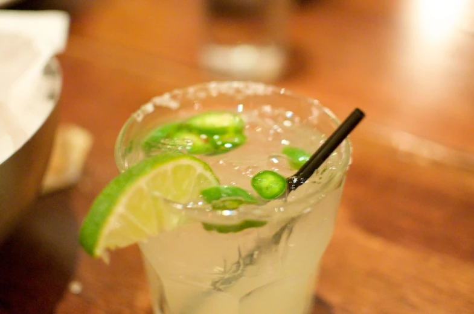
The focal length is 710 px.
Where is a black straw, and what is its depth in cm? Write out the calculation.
Position in the image: (325, 149)
Endpoints: (288, 189), (361, 111)
Size in pixels = √((361 - 288)² + (189 - 111)²) = 107 px
True size ≈ 3.8 cm
Depth = focal length · true size / size in pixels = 710 · 3.8 / 107 = 25.2 cm
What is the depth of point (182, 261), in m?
0.25
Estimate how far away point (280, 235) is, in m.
0.25
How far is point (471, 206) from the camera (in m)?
0.33
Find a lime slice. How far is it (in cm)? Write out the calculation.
Position in the image: (143, 202)
Endpoints: (80, 243), (203, 162)
Size in pixels = √((203 - 80)² + (243 - 162)²) = 147 px
True size ≈ 4.9 cm
Depth = focal length · true size / size in pixels = 710 · 4.9 / 147 = 23.7 cm
